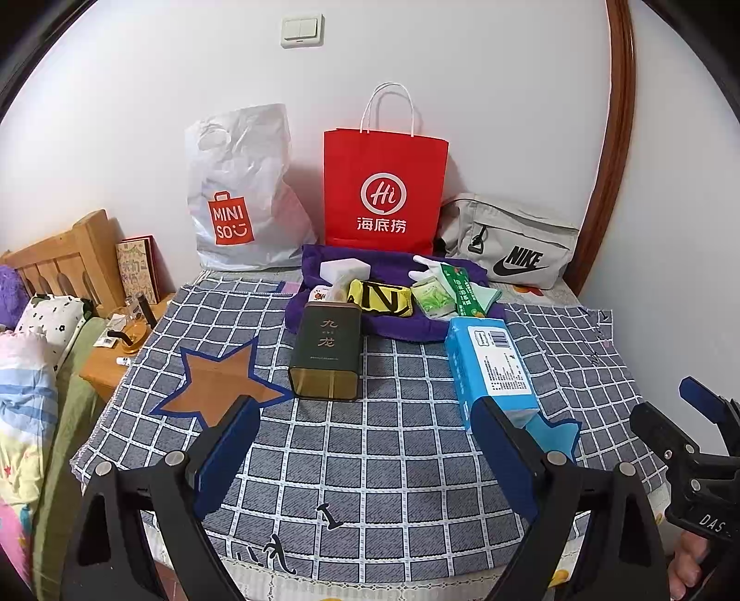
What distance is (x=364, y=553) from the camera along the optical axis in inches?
8.09

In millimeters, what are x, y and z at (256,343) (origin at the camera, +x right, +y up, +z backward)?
(-163, -34, -404)

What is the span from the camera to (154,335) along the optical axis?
379 millimetres

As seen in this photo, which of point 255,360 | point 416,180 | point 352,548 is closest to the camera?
point 352,548

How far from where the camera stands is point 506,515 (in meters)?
0.232

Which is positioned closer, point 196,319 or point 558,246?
point 196,319

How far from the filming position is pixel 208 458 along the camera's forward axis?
6.8 cm

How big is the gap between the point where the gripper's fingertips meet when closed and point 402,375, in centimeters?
26.2

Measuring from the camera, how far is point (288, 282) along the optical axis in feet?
1.730

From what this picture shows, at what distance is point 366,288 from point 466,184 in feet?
1.238

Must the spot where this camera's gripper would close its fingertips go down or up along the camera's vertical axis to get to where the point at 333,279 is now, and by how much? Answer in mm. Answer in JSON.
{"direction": "up", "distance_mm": 107}

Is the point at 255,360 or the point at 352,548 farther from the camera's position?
the point at 255,360

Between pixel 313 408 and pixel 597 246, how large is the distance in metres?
0.847

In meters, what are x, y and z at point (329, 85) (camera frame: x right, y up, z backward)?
(-0.077, 0.497, -0.443)

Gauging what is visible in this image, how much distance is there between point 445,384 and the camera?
1.218 ft

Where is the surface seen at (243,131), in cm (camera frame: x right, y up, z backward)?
(-19.2, 29.9, -34.6)

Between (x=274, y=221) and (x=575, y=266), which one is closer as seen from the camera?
(x=274, y=221)

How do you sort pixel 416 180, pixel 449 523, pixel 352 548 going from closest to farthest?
1. pixel 352 548
2. pixel 449 523
3. pixel 416 180

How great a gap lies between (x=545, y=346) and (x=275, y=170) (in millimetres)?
560

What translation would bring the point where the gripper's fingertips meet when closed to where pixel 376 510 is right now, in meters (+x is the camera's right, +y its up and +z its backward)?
(0.011, -0.158, -0.113)

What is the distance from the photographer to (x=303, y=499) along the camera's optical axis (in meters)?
0.245

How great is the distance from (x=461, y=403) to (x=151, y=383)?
1.402 feet

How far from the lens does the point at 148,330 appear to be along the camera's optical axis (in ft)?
1.501

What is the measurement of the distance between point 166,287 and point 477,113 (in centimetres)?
101.9

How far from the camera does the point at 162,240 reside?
664 mm

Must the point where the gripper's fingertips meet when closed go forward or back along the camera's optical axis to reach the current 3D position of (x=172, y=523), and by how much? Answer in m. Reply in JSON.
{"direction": "back", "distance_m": 0.088}

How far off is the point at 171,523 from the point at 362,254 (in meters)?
0.555
